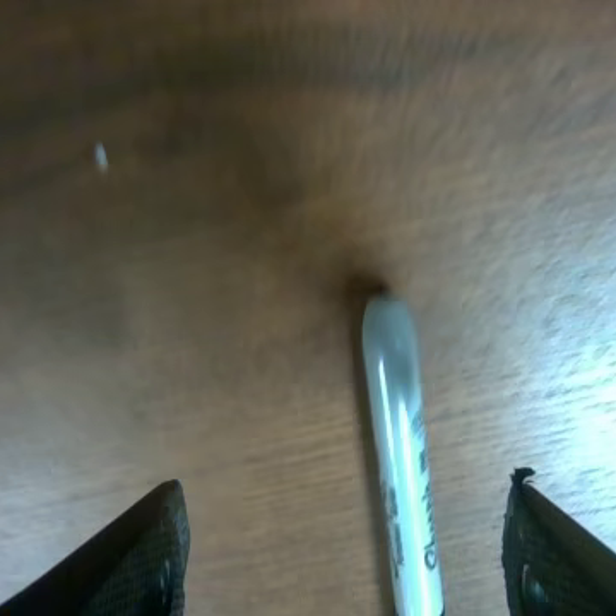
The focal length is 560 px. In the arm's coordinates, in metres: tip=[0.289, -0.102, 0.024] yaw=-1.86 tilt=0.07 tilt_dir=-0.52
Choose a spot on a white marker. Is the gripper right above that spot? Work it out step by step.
White marker: pixel (392, 368)
Spot straight below the gripper: (345, 402)
Error right in the picture ≈ 0.010 m
Error up in the picture ≈ 0.012 m
Picture right, in the arm's axes = (cos(yaw), sin(yaw)) = (cos(-1.86), sin(-1.86)) = (-0.285, -0.958)
Picture up, in the arm's axes = (-sin(yaw), cos(yaw)) = (0.958, -0.285)
Move = error right × picture right + error up × picture up = 0.010 × (-0.285, -0.958) + 0.012 × (0.958, -0.285) = (0.009, -0.013) m
Goal = tip + move = (0.289, -0.102) + (0.009, -0.013) = (0.298, -0.115) m
Length of the move = √(0.009² + (-0.013)²) = 0.016 m
Lined up (within 0.02 m)? 0.016 < 0.02, so yes
